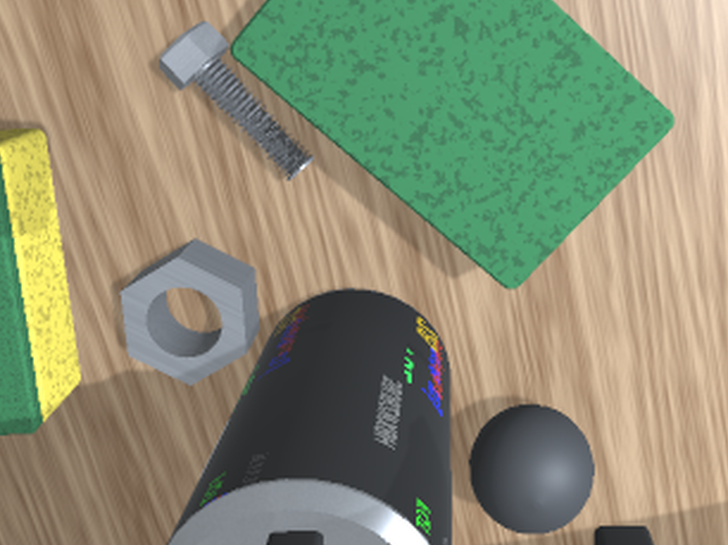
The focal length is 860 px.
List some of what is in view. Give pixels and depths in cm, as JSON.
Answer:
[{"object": "ball", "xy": [531, 470], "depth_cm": 27.1}, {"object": "nut", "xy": [179, 341], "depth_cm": 29.9}, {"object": "can", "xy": [336, 472], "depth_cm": 19.1}, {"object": "bolt", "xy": [224, 86], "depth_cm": 26.6}, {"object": "sponge", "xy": [450, 74], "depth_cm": 23.5}]

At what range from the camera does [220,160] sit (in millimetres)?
287

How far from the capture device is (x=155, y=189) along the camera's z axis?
0.292 meters

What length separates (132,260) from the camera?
0.990 feet

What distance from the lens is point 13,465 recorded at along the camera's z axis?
13.12 inches

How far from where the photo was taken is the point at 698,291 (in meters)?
0.286

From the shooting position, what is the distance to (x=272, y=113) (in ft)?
0.918

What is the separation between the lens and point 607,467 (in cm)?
31.2

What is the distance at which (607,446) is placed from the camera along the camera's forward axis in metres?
0.309
